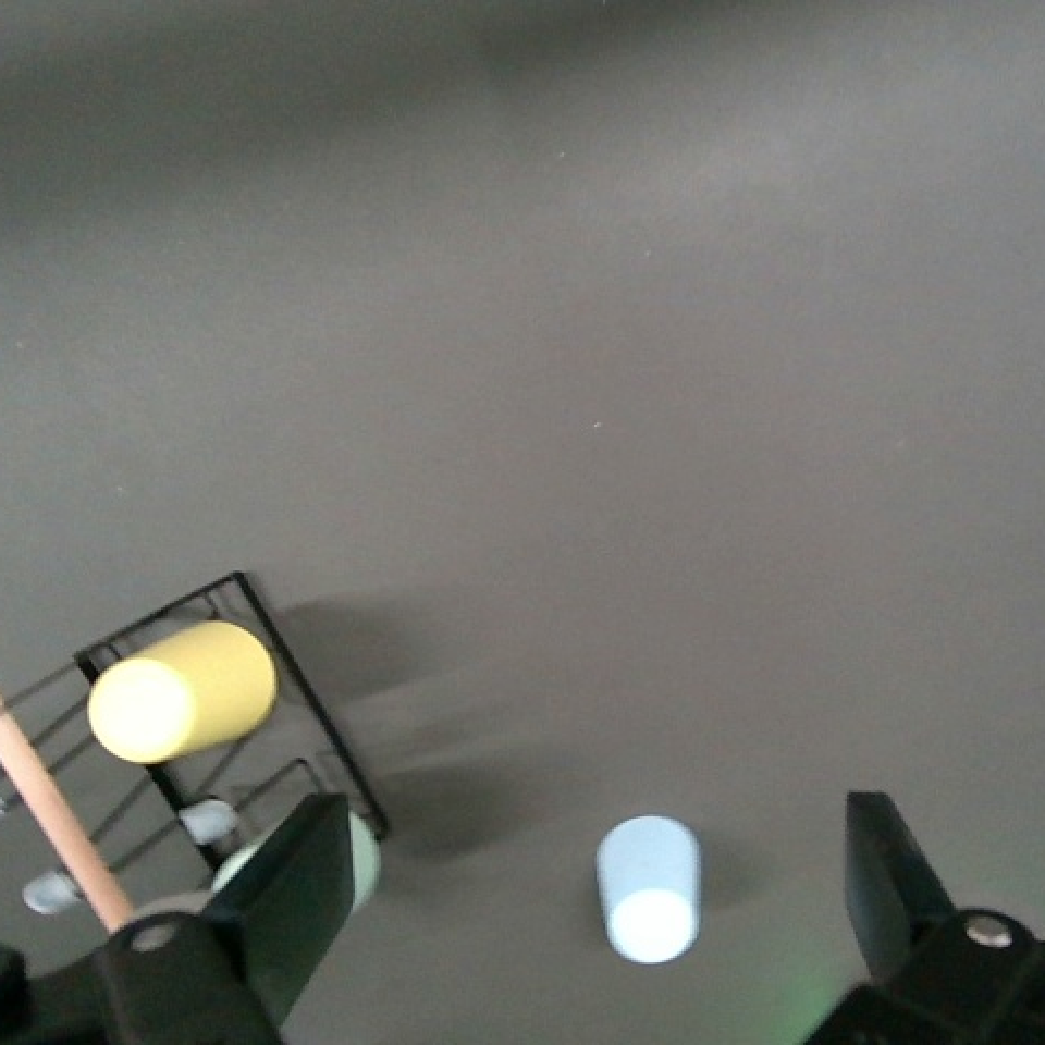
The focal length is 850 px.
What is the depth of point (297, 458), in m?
0.58
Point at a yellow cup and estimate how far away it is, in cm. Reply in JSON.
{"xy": [181, 693], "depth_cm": 45.4}
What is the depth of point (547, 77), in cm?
54.4
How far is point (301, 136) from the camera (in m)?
0.54
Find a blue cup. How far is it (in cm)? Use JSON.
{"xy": [649, 884], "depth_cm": 57.5}
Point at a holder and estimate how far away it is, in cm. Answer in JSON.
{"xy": [321, 732], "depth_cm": 62.2}
